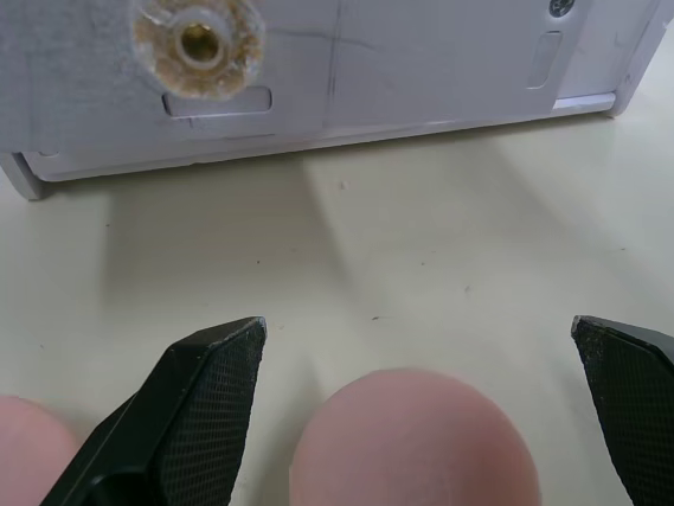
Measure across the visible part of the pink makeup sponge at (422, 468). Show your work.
Real size ~ 5.3 cm
Endpoints: (290, 468), (536, 468)
Apparent size = 536 - 290 = 246 px
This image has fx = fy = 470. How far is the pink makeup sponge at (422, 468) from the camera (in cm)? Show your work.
Depth = focal length * real size / apparent size = 470 * 5.3 / 246 = 10.1 cm
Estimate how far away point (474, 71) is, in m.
0.20
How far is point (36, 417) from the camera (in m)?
0.10
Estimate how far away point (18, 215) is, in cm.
16.5
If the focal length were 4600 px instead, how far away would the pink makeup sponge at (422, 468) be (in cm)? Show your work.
Depth = focal length * real size / apparent size = 4600 * 5.3 / 246 = 99.1 cm
